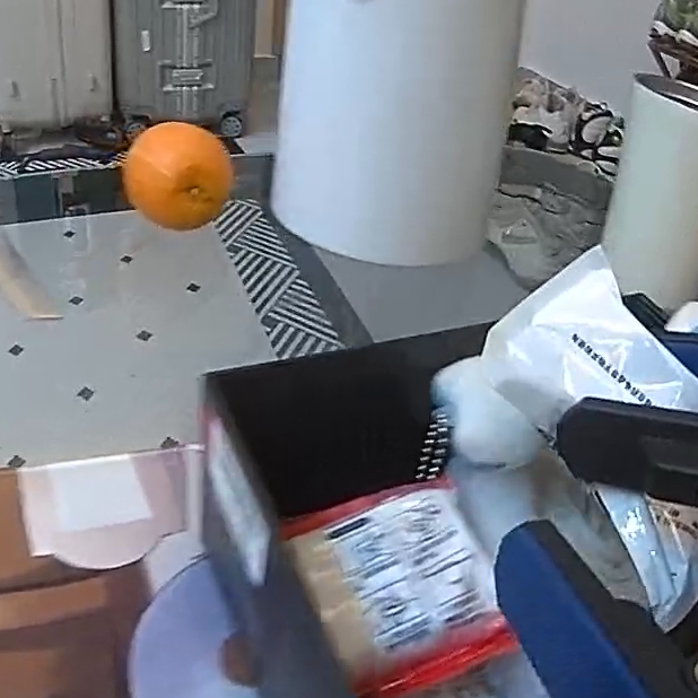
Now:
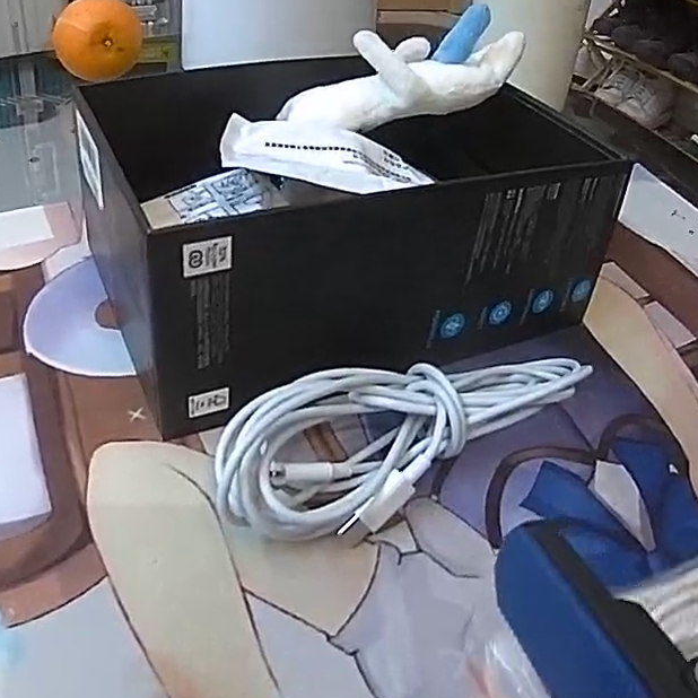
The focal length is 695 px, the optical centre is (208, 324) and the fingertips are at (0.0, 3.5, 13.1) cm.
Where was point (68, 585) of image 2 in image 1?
out of view
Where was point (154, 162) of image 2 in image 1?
[306, 471]
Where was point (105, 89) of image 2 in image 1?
[245, 376]
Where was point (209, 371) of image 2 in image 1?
out of view
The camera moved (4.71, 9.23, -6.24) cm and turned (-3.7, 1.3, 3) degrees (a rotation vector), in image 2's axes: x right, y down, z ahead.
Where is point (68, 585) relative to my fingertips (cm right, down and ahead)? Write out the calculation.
In image 1: out of view, so can't triangulate
Depth by eye ≈ 17.1 cm
Right of the camera ≈ -3.7 cm
Down from the camera ≈ 6.9 cm
From the fingertips = (right, down, depth) - fingertips = (-3.7, 6.9, 17.1) - (0.0, 3.5, 13.1) = (-3.7, 3.4, 4.0) cm
Between the fingers? no
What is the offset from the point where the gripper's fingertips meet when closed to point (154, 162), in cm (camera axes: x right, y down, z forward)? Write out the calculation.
In image 1: (306, 471)
Lens distortion: small
Corrected for the turn = (306, 471) rotated by (3.7, -1.3, -3) degrees = (295, 420)
Disparity in y = 420 - 162 = 258 px
Pixels from centre = 420 - 324 = 96 px
Depth = (focal length * move down - pixels from centre * move ahead) / disparity = (695 * 9.23 - 96 * (-6.24)) / 258 = (6414.85 - (-599.04)) / 258 = 7013.89 / 258 = 27.2 cm
Right of the camera ≈ -2.2 cm
Down from the camera ≈ -6.5 cm
From the fingertips = (right, down, depth) - fingertips = (-2.2, -6.5, 27.2) - (0.0, 3.5, 13.1) = (-2.2, -10.0, 14.1) cm
Between the fingers? no
